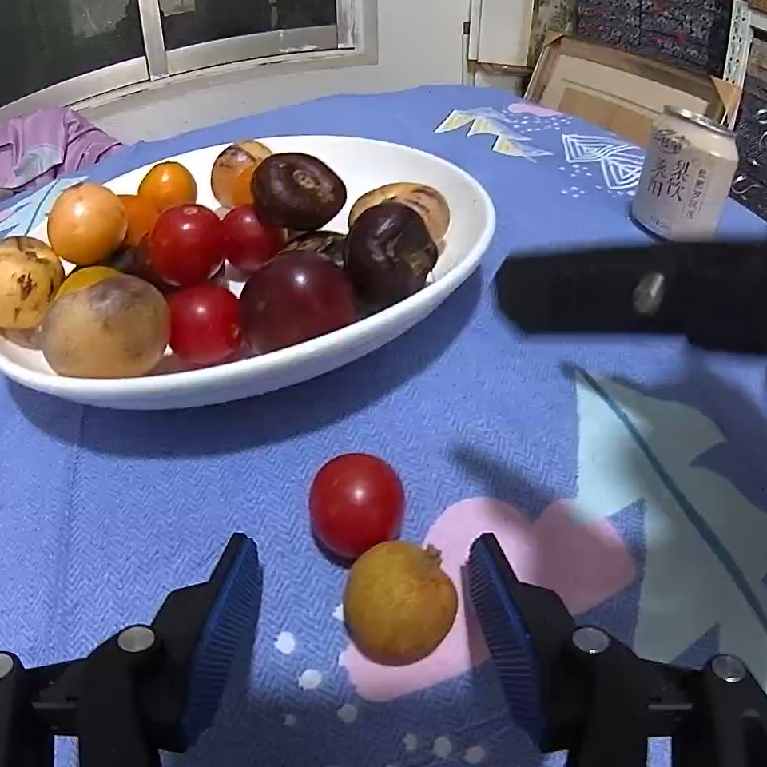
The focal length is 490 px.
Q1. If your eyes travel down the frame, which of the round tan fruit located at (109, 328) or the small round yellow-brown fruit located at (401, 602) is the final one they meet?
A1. The small round yellow-brown fruit

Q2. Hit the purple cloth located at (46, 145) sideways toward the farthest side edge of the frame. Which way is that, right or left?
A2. Right

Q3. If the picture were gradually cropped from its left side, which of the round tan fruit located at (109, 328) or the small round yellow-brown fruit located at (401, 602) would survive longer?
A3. The small round yellow-brown fruit

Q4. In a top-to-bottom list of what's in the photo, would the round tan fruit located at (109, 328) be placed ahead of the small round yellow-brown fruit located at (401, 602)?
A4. Yes

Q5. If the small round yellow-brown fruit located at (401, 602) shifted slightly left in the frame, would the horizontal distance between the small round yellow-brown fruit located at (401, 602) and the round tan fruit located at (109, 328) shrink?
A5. Yes

